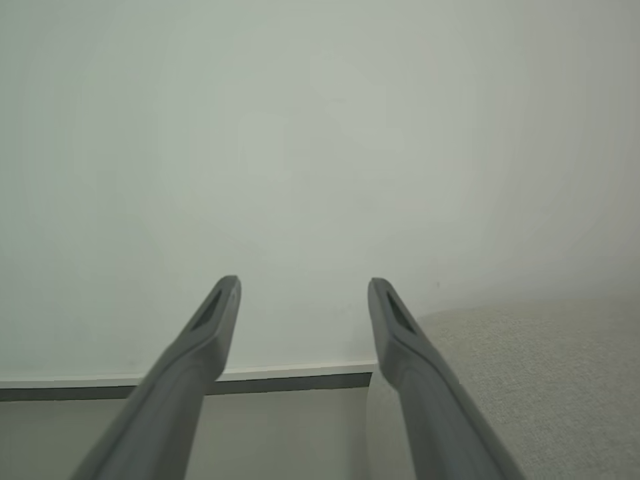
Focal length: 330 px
the point at (196, 372)/the point at (260, 92) closer to camera:
The point at (196, 372)
sensor-to-point at (301, 199) distance:
60 centimeters
viewer distance to the point at (43, 189):
58 centimeters
viewer distance to the point at (586, 117):
56 centimeters
distance between the point at (269, 106) and the point at (301, 199):
16 centimeters
real distance the point at (586, 117) to the point at (178, 125):
69 centimeters
true distance the point at (43, 189) to the point at (260, 92):
44 centimeters
